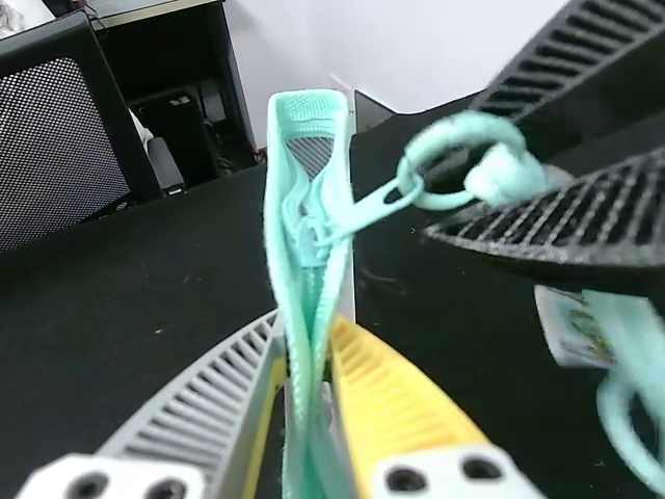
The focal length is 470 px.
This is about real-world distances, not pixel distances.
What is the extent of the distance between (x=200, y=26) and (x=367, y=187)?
3.931 feet

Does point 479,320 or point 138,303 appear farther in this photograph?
point 138,303

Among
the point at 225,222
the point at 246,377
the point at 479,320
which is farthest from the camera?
the point at 225,222

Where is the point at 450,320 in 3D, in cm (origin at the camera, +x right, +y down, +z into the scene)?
(9.6, 5.7, 35.0)

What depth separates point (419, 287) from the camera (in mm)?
378

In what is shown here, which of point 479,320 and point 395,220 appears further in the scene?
point 395,220

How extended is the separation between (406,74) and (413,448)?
4.167 ft

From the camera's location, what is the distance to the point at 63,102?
1.796 ft

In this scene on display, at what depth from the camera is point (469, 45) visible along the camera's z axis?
1.012 meters

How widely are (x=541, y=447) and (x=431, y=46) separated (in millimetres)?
1028

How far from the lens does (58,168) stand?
58.5 centimetres

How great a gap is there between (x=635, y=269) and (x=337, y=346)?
65mm

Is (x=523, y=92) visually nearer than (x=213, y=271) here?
Yes

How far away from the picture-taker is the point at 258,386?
0.102 meters

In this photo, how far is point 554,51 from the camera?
0.106m

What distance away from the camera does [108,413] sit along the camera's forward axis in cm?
32.5

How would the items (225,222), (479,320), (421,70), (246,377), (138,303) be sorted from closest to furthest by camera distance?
1. (246,377)
2. (479,320)
3. (138,303)
4. (225,222)
5. (421,70)

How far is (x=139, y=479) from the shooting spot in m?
0.071

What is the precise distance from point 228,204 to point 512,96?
410 mm

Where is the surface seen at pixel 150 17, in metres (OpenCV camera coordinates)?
(-0.483, -0.638, 1.341)

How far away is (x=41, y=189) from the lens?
587 mm

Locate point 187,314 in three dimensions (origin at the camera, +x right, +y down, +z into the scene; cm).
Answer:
(-10.9, 5.8, 38.5)

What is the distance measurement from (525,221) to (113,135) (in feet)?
1.973
